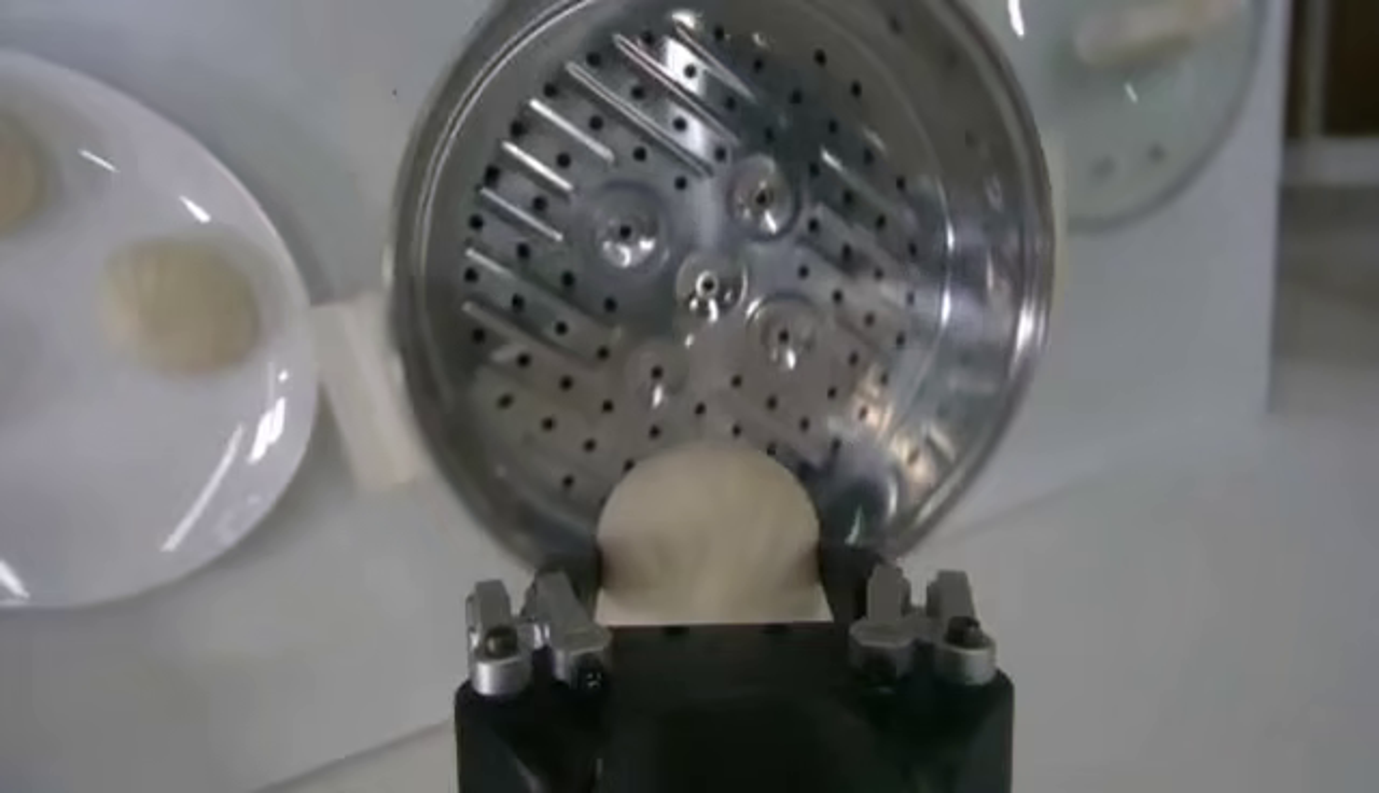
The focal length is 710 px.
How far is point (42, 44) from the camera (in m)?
0.381
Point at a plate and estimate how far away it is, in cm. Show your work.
Pixel: (151, 462)
Edges: (158, 117), (158, 585)
Span in the image = 585 - 117 = 468 px
True span ≈ 28.4 cm
Depth = focal length · true span / span in the image = 710 · 28.4 / 468 = 43.1 cm
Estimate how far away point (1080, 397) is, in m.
0.644
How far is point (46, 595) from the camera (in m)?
0.439
